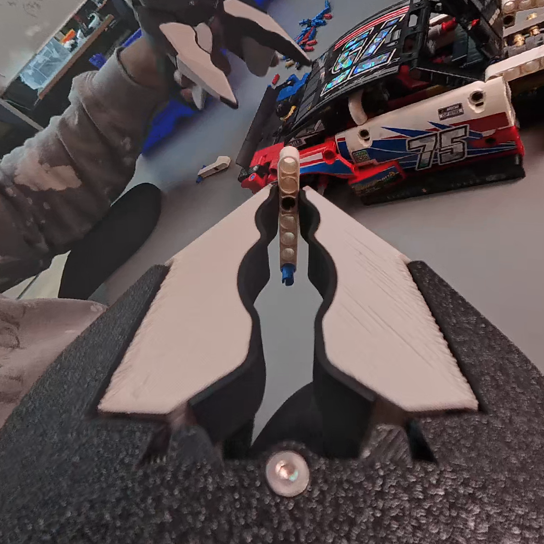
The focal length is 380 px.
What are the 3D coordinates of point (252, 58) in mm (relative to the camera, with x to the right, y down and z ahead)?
(-19, -213, 360)

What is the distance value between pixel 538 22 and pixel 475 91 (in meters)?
0.055

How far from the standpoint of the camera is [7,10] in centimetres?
197.7

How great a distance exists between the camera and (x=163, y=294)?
0.291 ft

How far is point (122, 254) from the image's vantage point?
45.5cm

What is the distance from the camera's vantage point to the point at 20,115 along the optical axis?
223.0 centimetres

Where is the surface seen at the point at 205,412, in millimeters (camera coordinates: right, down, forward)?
(-11, 24, 70)

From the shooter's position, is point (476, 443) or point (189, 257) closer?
point (476, 443)

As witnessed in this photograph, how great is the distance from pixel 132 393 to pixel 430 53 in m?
0.214

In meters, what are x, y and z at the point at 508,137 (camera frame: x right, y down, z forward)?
(0.119, -0.068, 0.180)

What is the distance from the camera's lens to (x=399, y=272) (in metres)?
0.092

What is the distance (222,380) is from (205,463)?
0.052ft

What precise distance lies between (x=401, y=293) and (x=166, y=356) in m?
0.052

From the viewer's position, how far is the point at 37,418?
6.7cm

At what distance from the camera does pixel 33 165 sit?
0.422 meters

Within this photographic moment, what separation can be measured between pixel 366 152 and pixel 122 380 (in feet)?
0.622

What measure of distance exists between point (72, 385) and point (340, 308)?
0.172ft

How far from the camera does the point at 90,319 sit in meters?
0.363

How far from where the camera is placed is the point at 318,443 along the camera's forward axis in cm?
18.0
